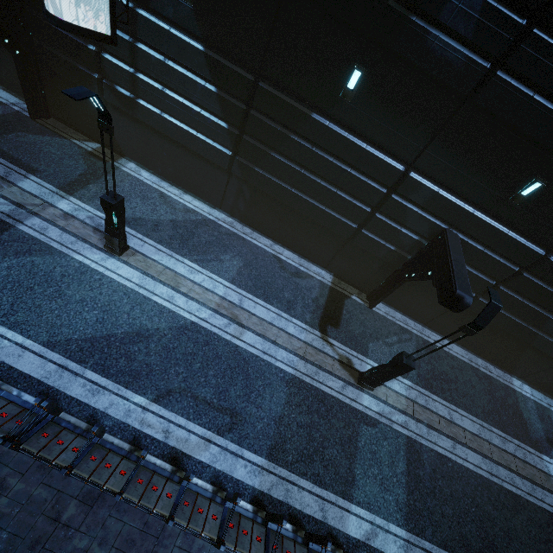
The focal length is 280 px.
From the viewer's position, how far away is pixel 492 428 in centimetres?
1207

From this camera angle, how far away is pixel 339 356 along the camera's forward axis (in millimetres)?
11266

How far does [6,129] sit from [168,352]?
1205 centimetres

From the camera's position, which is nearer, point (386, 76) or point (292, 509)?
point (292, 509)

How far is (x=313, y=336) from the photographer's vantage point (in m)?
11.3

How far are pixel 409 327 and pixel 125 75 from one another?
16.4 meters

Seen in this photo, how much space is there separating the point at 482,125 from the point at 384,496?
11.8m

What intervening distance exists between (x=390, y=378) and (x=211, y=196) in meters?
10.9

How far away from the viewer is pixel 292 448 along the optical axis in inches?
337

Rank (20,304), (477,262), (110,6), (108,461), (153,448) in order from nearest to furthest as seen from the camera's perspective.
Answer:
(108,461) → (153,448) → (20,304) → (110,6) → (477,262)

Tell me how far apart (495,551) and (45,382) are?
1476 centimetres

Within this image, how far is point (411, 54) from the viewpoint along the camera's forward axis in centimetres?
759

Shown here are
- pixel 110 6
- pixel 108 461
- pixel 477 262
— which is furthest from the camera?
pixel 477 262

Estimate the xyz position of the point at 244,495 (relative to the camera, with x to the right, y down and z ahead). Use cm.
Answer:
(-87, 590, 745)

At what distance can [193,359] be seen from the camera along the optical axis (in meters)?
9.02

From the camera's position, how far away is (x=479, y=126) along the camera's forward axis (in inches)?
328

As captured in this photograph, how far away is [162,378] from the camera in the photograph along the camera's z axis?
8344 mm

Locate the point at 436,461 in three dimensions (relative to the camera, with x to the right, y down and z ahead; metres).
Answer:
(5.88, 6.80, 10.15)

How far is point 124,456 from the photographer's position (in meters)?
6.87

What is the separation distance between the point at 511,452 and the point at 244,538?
12.0m

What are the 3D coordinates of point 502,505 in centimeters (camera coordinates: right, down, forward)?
(827, 837, 1012)

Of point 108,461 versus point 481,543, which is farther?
point 481,543

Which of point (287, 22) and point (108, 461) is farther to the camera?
point (287, 22)
